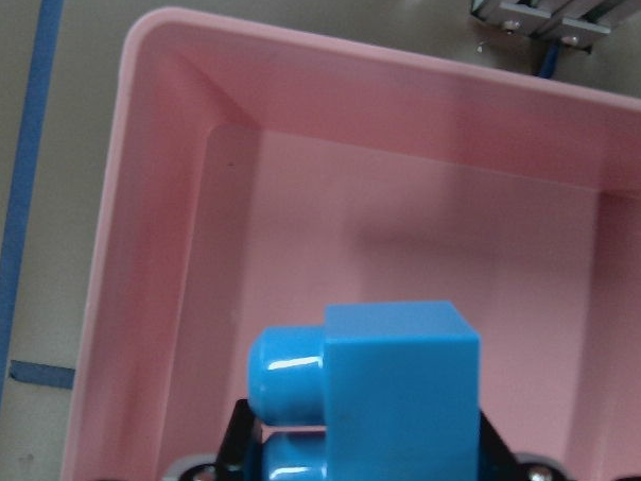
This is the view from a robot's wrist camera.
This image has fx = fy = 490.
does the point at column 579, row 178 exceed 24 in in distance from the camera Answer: no
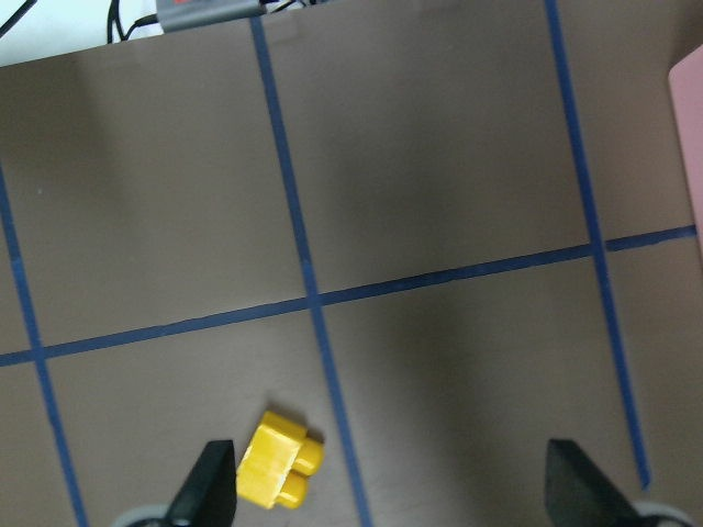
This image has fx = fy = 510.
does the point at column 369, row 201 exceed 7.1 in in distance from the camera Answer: yes
